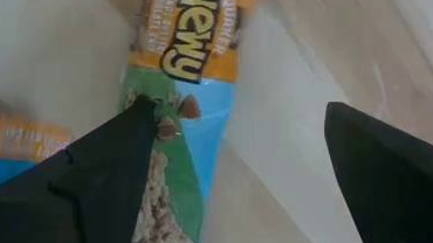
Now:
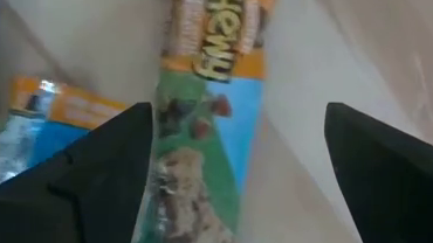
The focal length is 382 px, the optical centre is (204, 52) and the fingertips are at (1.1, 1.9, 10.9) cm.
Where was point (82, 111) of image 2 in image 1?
[17, 142]
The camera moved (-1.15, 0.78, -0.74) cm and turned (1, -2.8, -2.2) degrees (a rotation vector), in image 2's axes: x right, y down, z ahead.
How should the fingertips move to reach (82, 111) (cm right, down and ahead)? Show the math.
In image 1: (17, 142)
Lens distortion: small
Without the rotation = (17, 142) rotated by (-1, 2.8, 2.2) degrees = (36, 140)
Shift in x = 36 − 82 = -46 px
Pixels from centre = 36 − 204 = -168 px
Depth = (focal length × move right − pixels from centre × move ahead) / shift = (382 × (-1.15) − (-168) × (-0.74)) / (-46) = (-439.3 − 124.32) / (-46) = -563.62 / (-46) = 12.3 cm
Right of the camera = (x − centre x) × depth / focal length = (82 − 204) × 12.3 / 382 = -3.9 cm
Down from the camera = (y − centre y) × depth / focal length = (111 − 52) × 12.3 / 382 = 1.9 cm
From the fingertips = (right, down, depth) − fingertips = (-3.9, 1.9, 12.3) − (1.1, 1.9, 10.9) = (-5.0, 0.0, 1.4) cm
Would closing now pinch that exact spot? maybe
